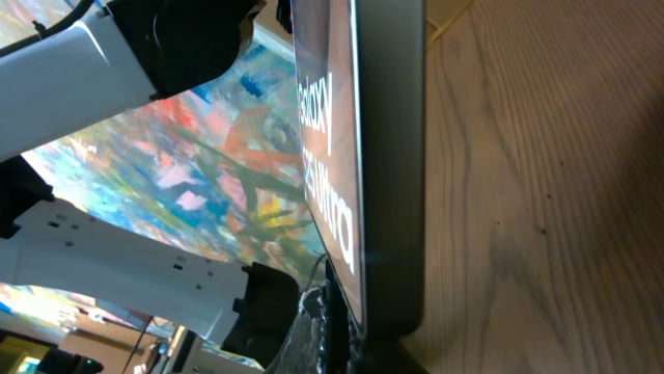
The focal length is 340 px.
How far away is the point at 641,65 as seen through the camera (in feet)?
0.85

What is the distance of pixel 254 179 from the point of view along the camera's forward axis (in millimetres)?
1109

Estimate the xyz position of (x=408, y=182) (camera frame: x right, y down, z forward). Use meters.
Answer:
(0.011, 0.000, 0.045)

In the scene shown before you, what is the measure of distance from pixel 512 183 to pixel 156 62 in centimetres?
31.1

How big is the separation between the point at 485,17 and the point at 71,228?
0.60 meters

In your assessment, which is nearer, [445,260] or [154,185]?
[445,260]

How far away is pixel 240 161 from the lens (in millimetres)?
1054

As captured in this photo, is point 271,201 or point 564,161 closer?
point 564,161

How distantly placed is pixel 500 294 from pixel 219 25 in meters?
0.29

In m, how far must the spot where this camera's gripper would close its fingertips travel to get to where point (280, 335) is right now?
0.26

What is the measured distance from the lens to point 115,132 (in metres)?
1.06

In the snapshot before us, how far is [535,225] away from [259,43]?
26.18 inches

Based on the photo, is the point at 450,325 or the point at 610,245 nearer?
the point at 610,245

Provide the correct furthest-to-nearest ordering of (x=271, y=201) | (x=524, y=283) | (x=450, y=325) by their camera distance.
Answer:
(x=271, y=201) → (x=450, y=325) → (x=524, y=283)

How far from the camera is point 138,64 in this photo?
0.643 ft

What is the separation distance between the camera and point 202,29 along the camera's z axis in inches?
7.45

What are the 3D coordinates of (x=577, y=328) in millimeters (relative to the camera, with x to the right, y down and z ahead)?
(162, 94, 217)

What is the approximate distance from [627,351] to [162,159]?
1.19m

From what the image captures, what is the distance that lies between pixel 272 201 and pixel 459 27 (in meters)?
0.80

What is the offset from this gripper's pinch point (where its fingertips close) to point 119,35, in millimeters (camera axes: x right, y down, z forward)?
(-117, -119, 92)

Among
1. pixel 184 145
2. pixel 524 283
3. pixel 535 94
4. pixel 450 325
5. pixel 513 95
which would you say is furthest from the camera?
pixel 184 145

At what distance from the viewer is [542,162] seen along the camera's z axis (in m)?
0.30

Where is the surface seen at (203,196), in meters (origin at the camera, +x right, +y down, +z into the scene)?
(-0.457, 0.043, 1.231)

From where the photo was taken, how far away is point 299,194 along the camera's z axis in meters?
1.13

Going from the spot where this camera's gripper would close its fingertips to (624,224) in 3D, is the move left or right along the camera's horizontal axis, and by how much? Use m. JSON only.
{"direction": "right", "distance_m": 0.196}

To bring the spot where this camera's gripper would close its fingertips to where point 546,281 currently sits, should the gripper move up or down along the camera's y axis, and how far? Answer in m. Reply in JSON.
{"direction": "down", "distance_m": 0.037}

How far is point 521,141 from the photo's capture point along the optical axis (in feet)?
1.10
